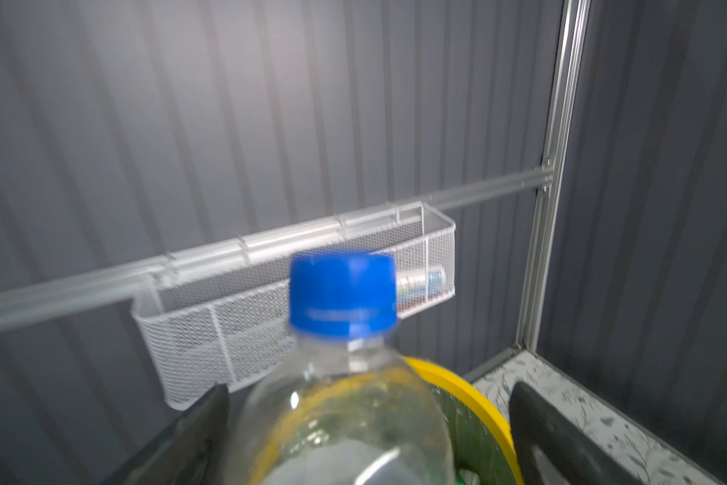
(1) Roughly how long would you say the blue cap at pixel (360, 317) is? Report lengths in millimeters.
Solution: 35 millimeters
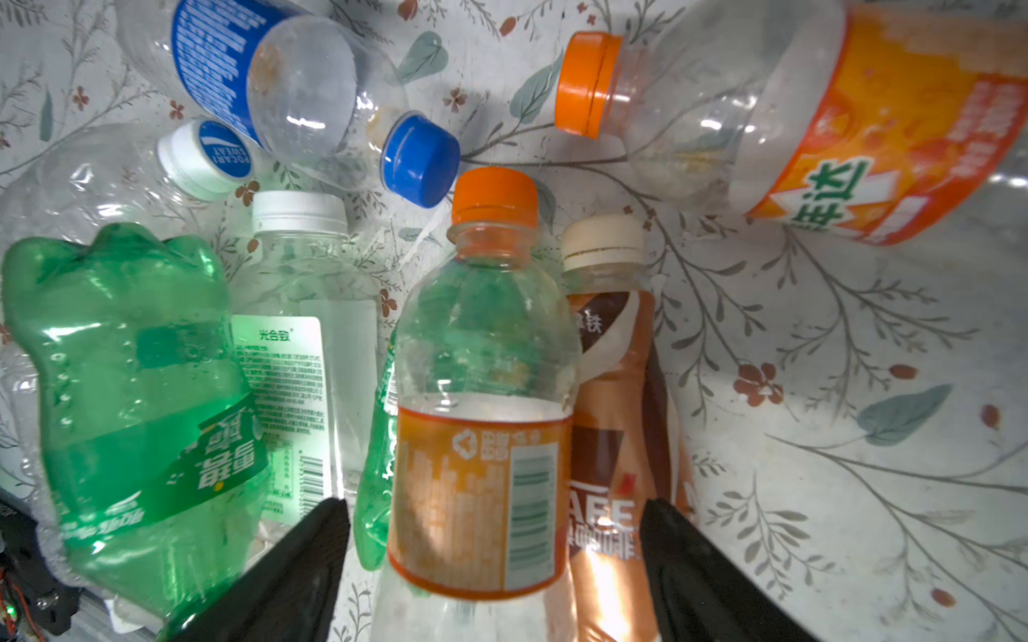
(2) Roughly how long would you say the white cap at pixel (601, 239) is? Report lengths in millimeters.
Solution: 31 millimeters
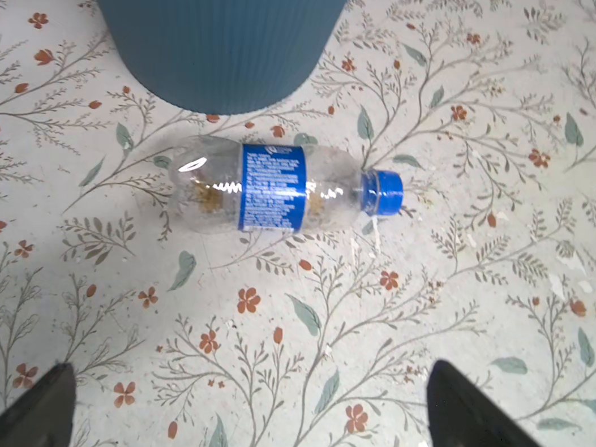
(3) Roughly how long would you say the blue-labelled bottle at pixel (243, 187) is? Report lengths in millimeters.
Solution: 153 millimeters
